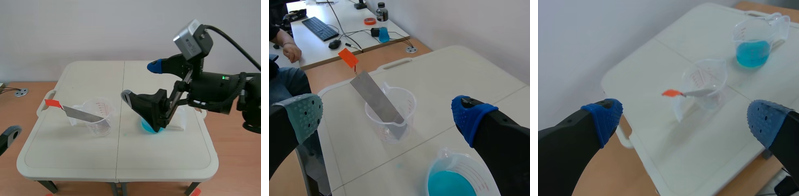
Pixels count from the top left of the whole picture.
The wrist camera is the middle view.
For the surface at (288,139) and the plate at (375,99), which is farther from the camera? the plate at (375,99)
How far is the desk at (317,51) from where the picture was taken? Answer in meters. 0.948 m
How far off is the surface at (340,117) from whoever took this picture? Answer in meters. 0.383 m
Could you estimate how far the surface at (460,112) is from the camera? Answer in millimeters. 101 mm
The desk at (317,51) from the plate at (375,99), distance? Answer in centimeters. 83.1 cm
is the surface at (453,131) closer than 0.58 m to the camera yes
